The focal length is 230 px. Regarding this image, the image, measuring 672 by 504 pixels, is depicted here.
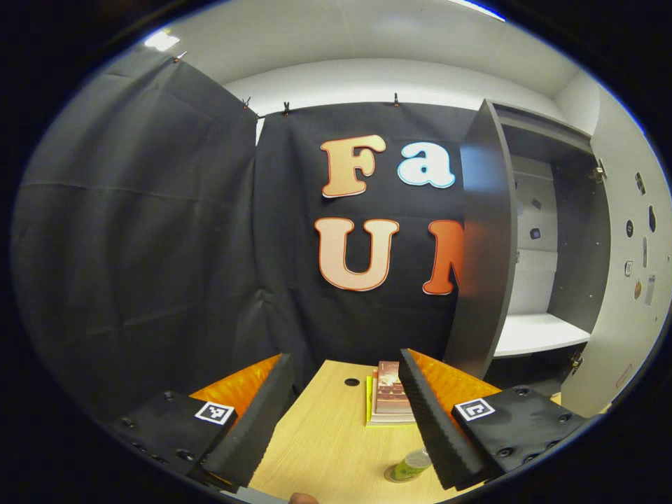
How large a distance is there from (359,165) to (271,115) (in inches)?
24.67

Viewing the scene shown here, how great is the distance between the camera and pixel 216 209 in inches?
27.26

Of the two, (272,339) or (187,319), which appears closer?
(187,319)

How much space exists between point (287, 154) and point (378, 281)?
2.438 ft

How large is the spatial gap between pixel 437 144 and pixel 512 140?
406 millimetres

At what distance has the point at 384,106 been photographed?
2.709 ft

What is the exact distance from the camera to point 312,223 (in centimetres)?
88.7

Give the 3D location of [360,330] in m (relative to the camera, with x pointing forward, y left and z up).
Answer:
(0.815, -0.095, -0.343)

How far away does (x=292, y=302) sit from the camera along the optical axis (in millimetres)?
905

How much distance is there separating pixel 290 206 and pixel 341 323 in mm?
584

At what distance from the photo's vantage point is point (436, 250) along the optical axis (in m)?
0.742

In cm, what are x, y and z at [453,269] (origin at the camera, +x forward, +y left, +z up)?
(72.2, -41.9, -6.9)

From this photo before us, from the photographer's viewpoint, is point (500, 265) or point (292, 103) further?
point (292, 103)

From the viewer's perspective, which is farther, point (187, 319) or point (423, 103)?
point (423, 103)

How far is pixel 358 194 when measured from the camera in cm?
84.1

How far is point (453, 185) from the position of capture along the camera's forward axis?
2.439 feet

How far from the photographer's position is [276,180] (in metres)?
0.917
